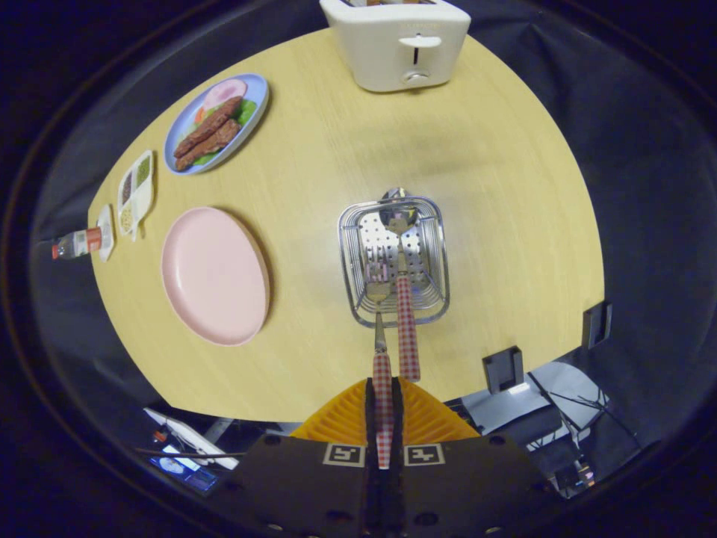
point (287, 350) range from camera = 308 millimetres
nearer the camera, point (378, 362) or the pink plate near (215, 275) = point (378, 362)
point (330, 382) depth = 309 millimetres
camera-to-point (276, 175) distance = 269 millimetres
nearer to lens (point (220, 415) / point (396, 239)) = point (396, 239)
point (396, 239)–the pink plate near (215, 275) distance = 254 millimetres
